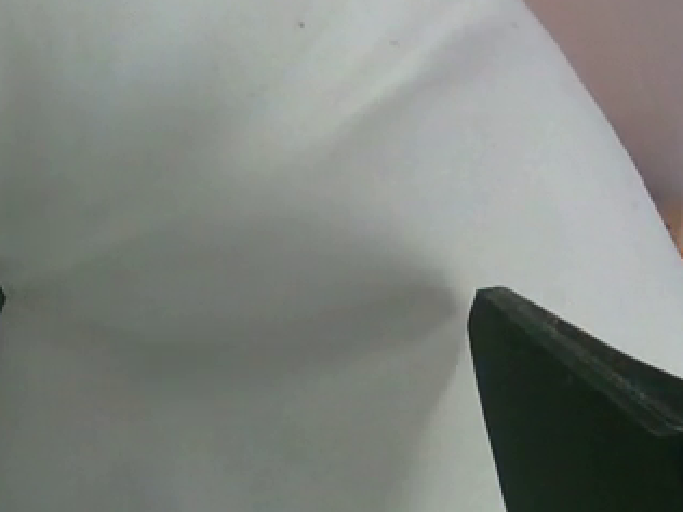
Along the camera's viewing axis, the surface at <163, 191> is 0.13 m out.
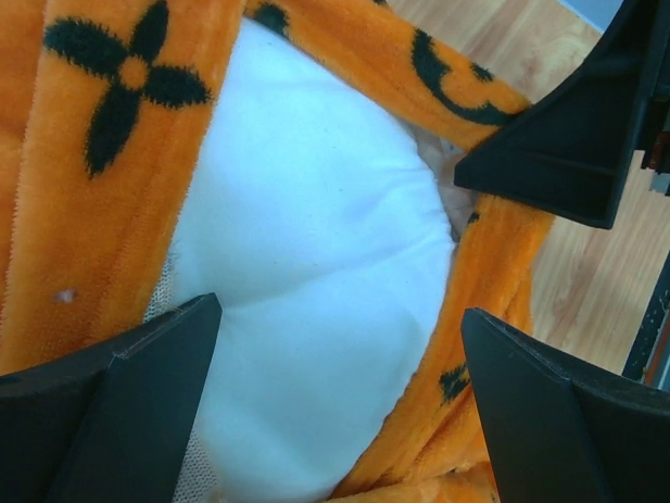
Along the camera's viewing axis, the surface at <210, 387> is 0.15 m out.
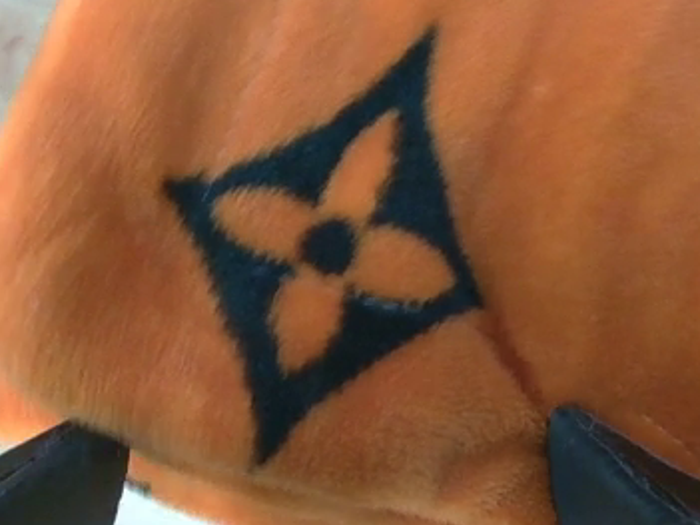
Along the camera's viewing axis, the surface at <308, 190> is 0.13 m out.
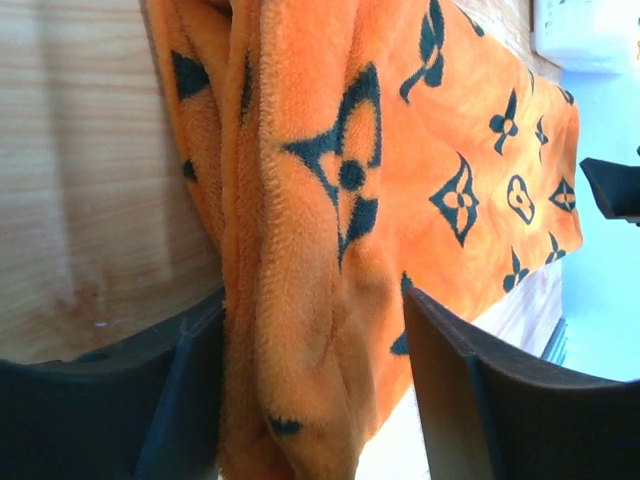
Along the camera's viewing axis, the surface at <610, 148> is 0.69 m out.
